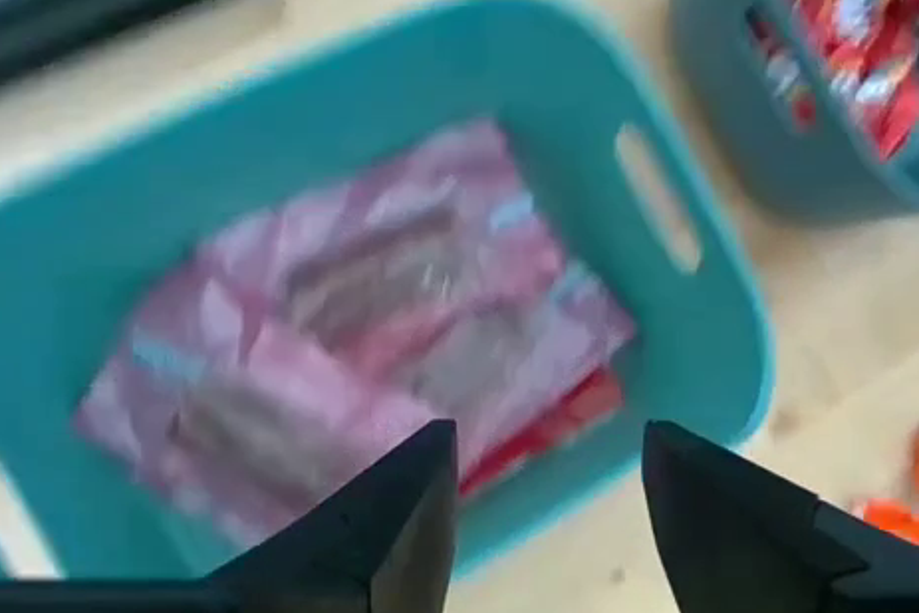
Query: From the camera's view, is it false that the pinkish-mauve pack is to the right of the gripper?
Result: yes
Query: If the teal bin at <2, 302> were shoved to the left across the picture, would it head toward the middle or the edge?
Result: the edge
Query: If the camera image were accidentally flipped horizontally twice, which side of the gripper would the pinkish-mauve pack be on, right or left?
Result: left
Query: To slide the teal bin at <2, 302> toward the centre of the photo, which side of it should I push, right or left?
Result: left
